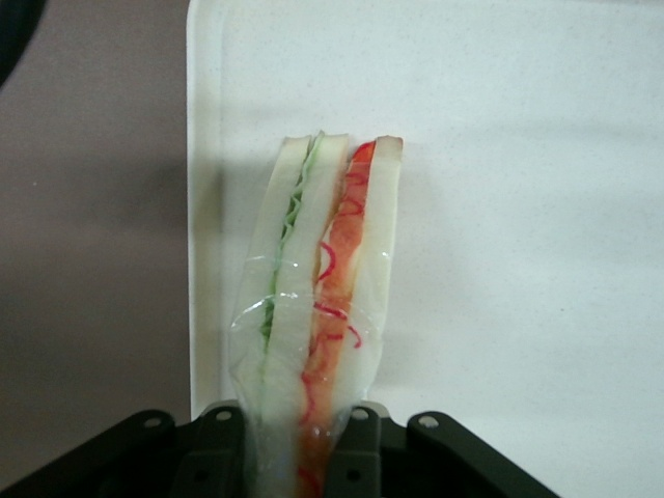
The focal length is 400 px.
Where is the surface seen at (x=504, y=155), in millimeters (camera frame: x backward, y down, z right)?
(-173, -43, 73)

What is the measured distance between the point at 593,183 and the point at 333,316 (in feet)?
0.441

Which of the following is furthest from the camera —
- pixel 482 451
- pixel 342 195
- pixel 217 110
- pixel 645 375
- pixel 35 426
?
pixel 35 426

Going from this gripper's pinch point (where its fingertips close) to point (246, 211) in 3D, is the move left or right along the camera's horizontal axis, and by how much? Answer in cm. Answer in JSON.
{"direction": "left", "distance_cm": 2.8}

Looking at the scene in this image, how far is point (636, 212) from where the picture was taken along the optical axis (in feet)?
0.579

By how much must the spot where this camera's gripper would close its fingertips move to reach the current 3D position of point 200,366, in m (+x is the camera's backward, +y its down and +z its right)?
(-0.038, 0.004, -0.055)

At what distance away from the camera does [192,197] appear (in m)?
0.181

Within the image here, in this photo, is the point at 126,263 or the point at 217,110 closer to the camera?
the point at 217,110

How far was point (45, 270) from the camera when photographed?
0.661ft

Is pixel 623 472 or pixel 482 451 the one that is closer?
pixel 482 451

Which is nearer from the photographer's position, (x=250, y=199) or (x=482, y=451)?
(x=482, y=451)

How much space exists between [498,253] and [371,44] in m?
0.107

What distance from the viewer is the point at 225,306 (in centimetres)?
19.6

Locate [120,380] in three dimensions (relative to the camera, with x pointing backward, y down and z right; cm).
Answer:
(-21.7, 6.8, -11.6)

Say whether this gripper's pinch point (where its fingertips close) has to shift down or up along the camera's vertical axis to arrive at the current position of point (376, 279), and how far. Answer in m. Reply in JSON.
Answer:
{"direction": "up", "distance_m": 0.044}

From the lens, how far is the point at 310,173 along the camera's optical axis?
0.508 ft

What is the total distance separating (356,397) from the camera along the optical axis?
11.6 centimetres

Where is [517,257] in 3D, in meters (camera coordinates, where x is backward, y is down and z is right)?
(-0.185, 0.002, 0.084)

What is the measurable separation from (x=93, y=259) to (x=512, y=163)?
20.2cm

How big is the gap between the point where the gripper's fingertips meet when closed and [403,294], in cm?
6.3

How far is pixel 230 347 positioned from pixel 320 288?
3.5 cm

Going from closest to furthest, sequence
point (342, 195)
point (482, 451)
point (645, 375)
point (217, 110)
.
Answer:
point (482, 451), point (342, 195), point (217, 110), point (645, 375)

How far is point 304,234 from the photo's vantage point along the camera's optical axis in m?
0.136

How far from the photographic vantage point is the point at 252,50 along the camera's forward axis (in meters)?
0.166

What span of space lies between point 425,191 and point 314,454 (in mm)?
119

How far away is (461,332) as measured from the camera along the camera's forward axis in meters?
0.197
